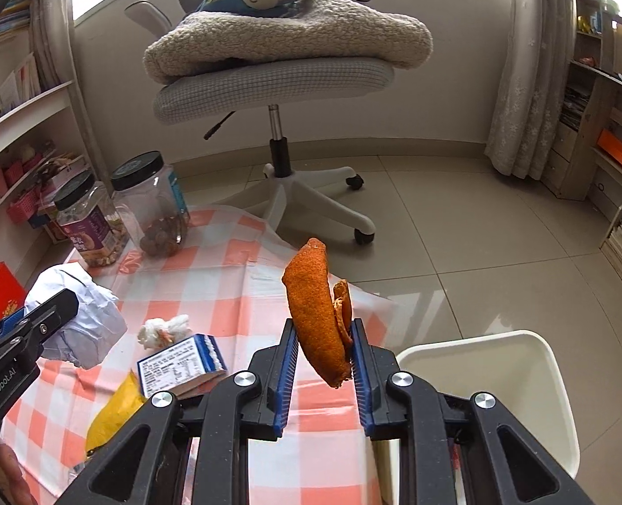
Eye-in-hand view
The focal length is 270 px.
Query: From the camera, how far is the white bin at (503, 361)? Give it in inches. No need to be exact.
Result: Estimated at 11 inches.
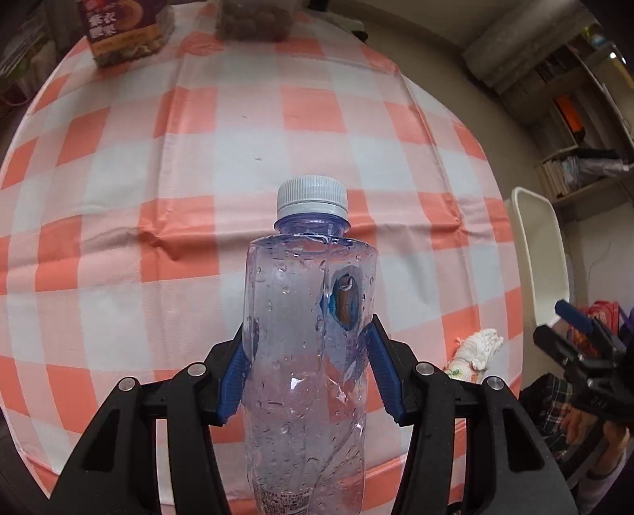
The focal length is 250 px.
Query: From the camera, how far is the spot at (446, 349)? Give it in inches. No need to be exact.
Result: Estimated at 7 inches.
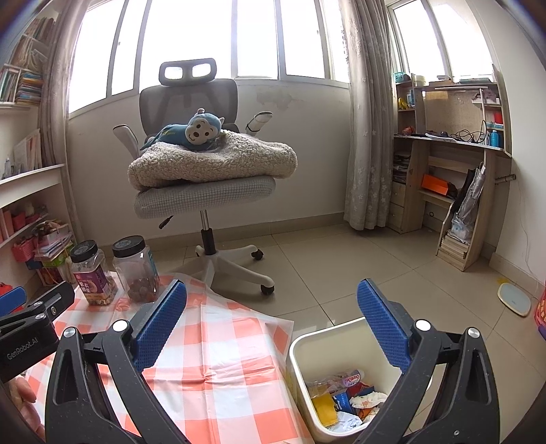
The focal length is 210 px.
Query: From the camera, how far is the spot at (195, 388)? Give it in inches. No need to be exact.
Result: Estimated at 10 inches.
